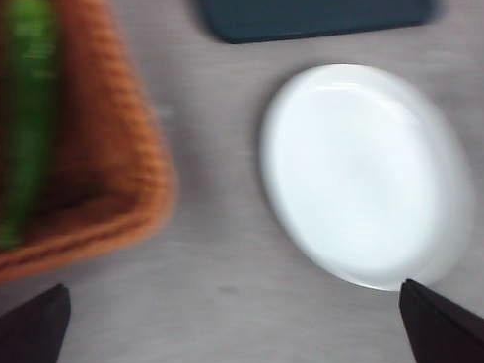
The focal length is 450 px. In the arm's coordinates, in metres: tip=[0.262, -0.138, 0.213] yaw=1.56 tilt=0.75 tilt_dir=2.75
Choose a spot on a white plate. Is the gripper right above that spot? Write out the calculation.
White plate: at (366, 177)
Going straight down, the gripper lands at: (145, 321)
Error right in the picture ≈ 0.177 m
Error up in the picture ≈ 0.118 m
Picture right, in the arm's axes = (cos(yaw), sin(yaw)) = (cos(1.56), sin(1.56)) = (0.011, 1.000)
Picture up, in the arm's axes = (-sin(yaw), cos(yaw)) = (-1.000, 0.011)
Move = error right × picture right + error up × picture up = 0.177 × (0.011, 1.000) + 0.118 × (-1.000, 0.011) = (-0.116, 0.178) m
Goal = tip + move = (0.262, -0.138) + (-0.116, 0.178) = (0.146, 0.040) m
Distance to move = √((-0.116)² + 0.178²) = 0.212 m
Lined up (within 0.02 m)? 0.212 ≥ 0.02, so no
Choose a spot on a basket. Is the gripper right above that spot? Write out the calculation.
Basket: at (107, 196)
Going straight down, the gripper lands at: (145, 321)
Error right in the picture ≈ -0.032 m
Error up in the picture ≈ 0.072 m
Picture right, in the arm's axes = (cos(yaw), sin(yaw)) = (cos(1.56), sin(1.56)) = (0.011, 1.000)
Picture up, in the arm's axes = (-sin(yaw), cos(yaw)) = (-1.000, 0.011)
Move = error right × picture right + error up × picture up = -0.032 × (0.011, 1.000) + 0.072 × (-1.000, 0.011) = (-0.072, -0.031) m
Goal = tip + move = (0.262, -0.138) + (-0.072, -0.031) = (0.190, -0.169) m
Distance to move = √((-0.072)² + (-0.031)²) = 0.078 m
Lined up (within 0.02 m)? 0.078 ≥ 0.02, so no
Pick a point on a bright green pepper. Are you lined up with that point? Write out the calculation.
Bright green pepper: at (29, 18)
Going straight down, the gripper lands at: (145, 321)
Error right in the picture ≈ -0.087 m
Error up in the picture ≈ 0.170 m
Picture right, in the arm's axes = (cos(yaw), sin(yaw)) = (cos(1.56), sin(1.56)) = (0.011, 1.000)
Picture up, in the arm's axes = (-sin(yaw), cos(yaw)) = (-1.000, 0.011)
Move = error right × picture right + error up × picture up = -0.087 × (0.011, 1.000) + 0.170 × (-1.000, 0.011) = (-0.171, -0.085) m
Goal = tip + move = (0.262, -0.138) + (-0.171, -0.085) = (0.091, -0.223) m
Distance to move = √((-0.171)² + (-0.085)²) = 0.191 m
Lined up (within 0.02 m)? 0.191 ≥ 0.02, so no
